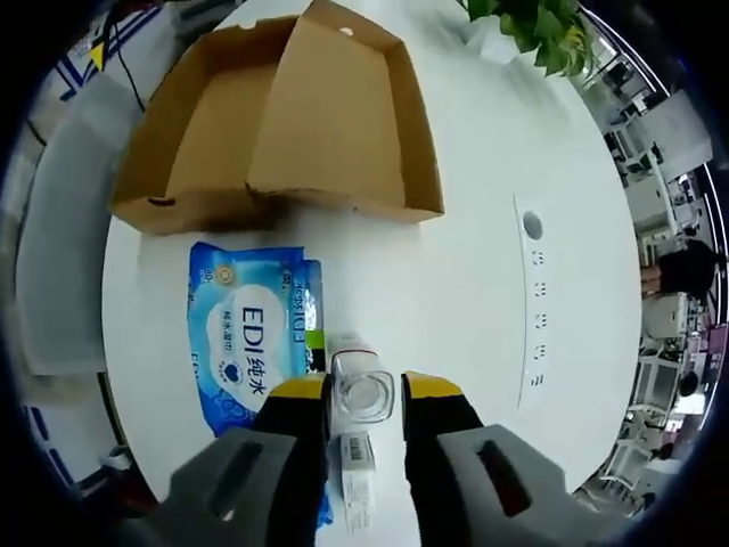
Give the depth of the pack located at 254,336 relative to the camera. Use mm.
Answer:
about 169 mm
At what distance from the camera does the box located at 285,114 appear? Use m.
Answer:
about 0.155 m
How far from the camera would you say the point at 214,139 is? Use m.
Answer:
about 0.222 m
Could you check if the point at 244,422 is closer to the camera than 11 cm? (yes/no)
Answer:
no
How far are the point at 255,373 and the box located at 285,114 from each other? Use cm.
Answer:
about 20.9 cm
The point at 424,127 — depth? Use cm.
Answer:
about 21.6 cm
